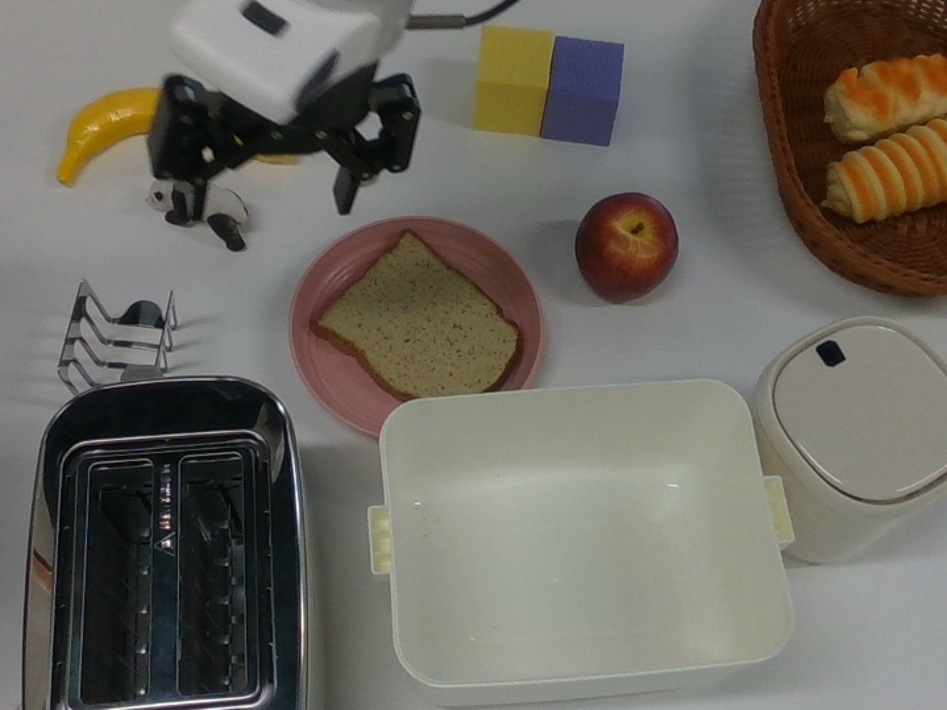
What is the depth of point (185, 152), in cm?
66.2
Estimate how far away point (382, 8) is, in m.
0.542
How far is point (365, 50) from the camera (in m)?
0.557
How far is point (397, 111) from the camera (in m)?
0.659
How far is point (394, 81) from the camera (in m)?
0.667
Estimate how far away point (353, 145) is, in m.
0.678
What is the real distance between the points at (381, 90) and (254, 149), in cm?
7.9
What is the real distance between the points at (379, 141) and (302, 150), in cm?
5.6
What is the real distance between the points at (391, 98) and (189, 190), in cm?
13.1
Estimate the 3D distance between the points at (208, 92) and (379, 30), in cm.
11.8
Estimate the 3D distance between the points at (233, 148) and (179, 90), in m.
0.045
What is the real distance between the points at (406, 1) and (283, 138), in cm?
12.1
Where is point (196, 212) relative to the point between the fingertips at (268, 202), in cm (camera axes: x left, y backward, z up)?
3.8, 2.8, -1.1
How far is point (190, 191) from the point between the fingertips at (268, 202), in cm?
5.6
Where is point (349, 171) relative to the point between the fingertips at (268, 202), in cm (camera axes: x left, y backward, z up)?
-5.2, 1.6, 1.6
